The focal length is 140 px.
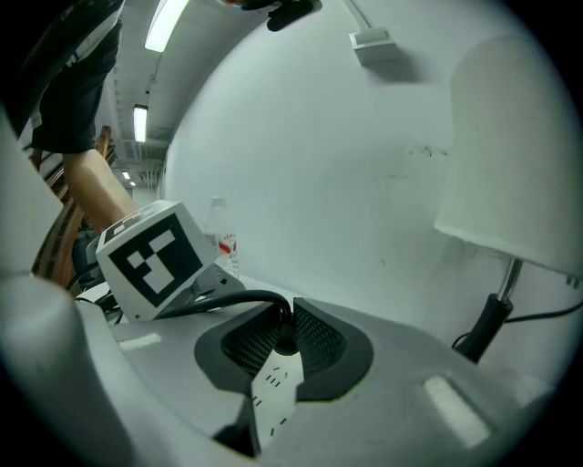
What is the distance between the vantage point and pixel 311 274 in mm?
293

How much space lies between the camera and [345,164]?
8.84 inches

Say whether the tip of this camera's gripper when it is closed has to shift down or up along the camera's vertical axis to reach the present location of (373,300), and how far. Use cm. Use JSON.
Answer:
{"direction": "down", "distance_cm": 7.3}

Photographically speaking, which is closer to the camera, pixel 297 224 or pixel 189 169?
pixel 297 224

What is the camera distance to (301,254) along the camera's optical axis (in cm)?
30.5

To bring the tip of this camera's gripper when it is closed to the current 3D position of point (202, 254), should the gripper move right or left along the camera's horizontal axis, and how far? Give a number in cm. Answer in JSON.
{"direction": "left", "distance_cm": 6.6}

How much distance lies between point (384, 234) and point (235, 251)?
297mm

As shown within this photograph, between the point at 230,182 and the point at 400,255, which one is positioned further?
the point at 230,182

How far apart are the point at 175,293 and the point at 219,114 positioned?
2.624 ft

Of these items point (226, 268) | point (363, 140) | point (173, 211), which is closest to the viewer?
point (173, 211)

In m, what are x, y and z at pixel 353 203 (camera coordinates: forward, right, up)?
(0.225, 0.111, 0.049)

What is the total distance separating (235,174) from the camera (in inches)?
17.12

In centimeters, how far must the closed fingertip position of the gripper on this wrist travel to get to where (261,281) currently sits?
31.3

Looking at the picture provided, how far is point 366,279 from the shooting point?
223 mm

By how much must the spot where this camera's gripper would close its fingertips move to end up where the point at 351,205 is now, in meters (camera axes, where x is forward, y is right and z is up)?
(0.122, 0.114, 0.099)

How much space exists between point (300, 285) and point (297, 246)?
0.093 meters

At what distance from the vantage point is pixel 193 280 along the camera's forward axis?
0.312 feet

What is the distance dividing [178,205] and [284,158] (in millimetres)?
280

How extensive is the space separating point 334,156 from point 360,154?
4.8cm

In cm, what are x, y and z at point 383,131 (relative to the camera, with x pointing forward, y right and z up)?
(17.6, 15.6, 16.8)

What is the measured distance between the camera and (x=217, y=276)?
0.116m

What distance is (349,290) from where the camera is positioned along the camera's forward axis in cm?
24.4

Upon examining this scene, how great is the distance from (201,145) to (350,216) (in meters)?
0.885

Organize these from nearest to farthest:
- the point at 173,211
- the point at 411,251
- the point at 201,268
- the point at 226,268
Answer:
1. the point at 173,211
2. the point at 201,268
3. the point at 411,251
4. the point at 226,268

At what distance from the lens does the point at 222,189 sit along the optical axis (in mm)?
499

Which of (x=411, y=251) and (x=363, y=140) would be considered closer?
(x=411, y=251)

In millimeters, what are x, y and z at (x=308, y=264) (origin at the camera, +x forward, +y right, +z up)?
(295, 39, -72)
